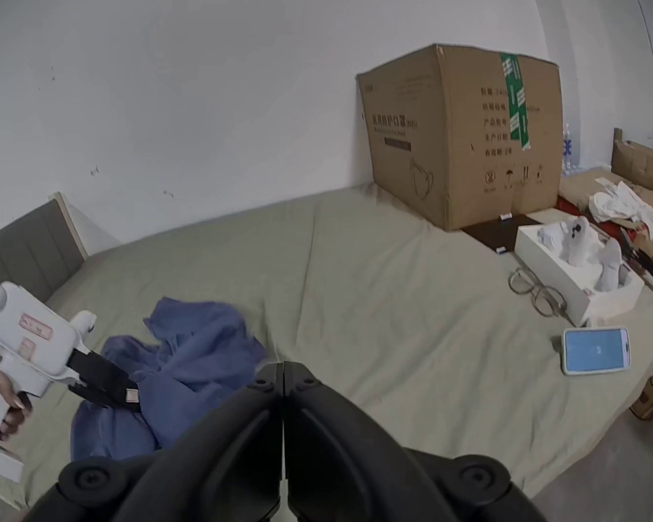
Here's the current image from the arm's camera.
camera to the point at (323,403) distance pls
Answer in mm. 79 mm
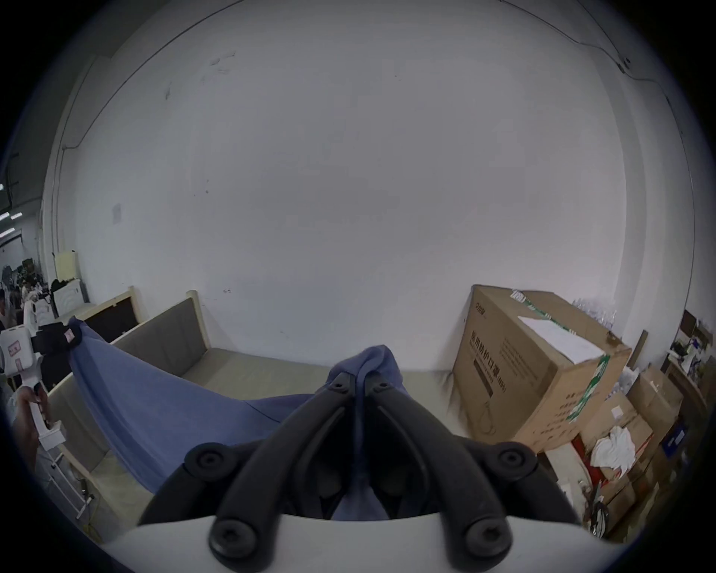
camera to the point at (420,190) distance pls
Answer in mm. 791 mm
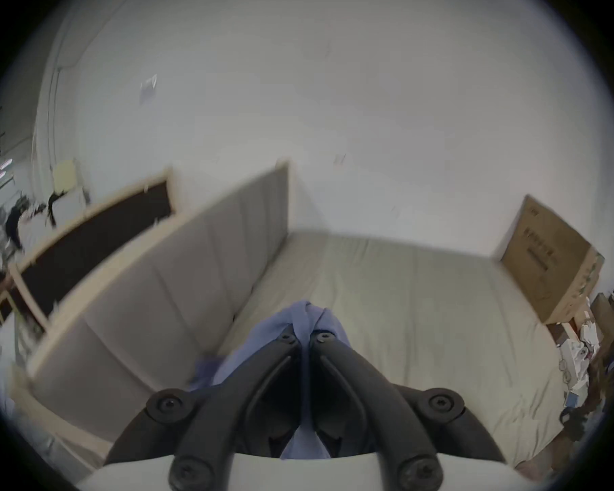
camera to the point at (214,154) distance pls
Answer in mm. 996 mm
